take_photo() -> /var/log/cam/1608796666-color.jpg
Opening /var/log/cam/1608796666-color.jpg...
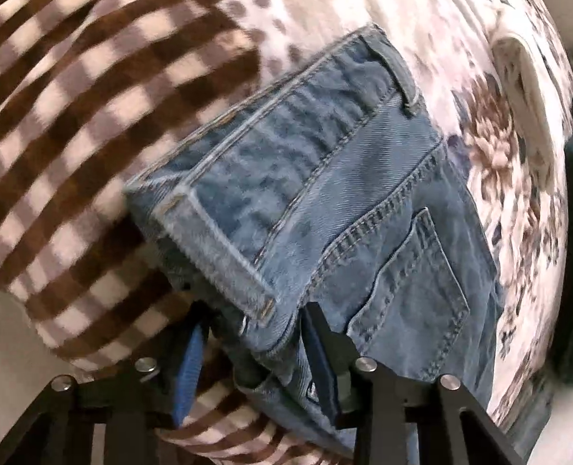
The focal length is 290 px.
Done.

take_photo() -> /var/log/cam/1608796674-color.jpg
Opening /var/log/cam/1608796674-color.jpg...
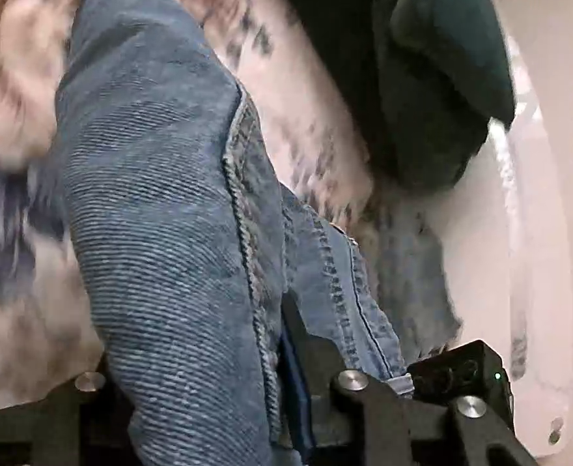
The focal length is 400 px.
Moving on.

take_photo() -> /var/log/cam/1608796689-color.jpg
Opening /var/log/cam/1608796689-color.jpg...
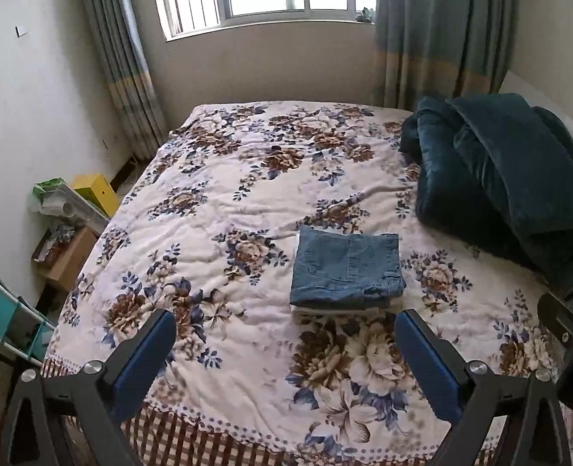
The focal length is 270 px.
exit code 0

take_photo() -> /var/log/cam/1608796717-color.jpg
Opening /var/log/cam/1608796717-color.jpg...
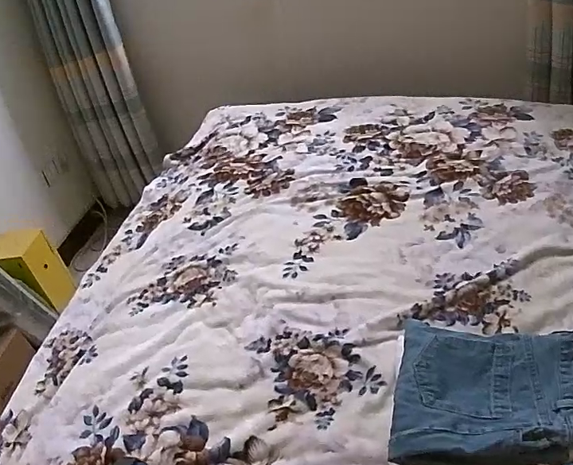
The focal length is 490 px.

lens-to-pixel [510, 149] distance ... 118.6 cm
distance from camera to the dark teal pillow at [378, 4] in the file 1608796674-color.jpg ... 62.1 cm
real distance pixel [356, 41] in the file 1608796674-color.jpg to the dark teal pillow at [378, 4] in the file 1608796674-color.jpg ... 9.9 cm
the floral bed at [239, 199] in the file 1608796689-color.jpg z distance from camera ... 94.7 cm
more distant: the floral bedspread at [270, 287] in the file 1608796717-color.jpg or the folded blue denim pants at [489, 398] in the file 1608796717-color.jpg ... The floral bedspread
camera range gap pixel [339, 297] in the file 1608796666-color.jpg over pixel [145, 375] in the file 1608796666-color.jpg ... 5.9 cm
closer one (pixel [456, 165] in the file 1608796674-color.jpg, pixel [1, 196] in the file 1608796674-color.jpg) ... Pixel [1, 196] in the file 1608796674-color.jpg
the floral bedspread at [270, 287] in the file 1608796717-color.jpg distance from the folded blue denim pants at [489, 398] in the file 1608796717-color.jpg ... 48.8 cm
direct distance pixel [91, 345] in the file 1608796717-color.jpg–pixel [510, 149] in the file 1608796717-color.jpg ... 112.6 cm
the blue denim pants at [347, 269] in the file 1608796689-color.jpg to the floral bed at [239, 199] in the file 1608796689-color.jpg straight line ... 48.5 cm
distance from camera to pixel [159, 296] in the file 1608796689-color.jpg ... 70.2 cm
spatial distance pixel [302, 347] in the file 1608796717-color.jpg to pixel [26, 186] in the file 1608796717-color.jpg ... 169.1 cm
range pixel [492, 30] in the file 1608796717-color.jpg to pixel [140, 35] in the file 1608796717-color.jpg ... 139.1 cm
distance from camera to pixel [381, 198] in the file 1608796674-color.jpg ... 83.0 cm
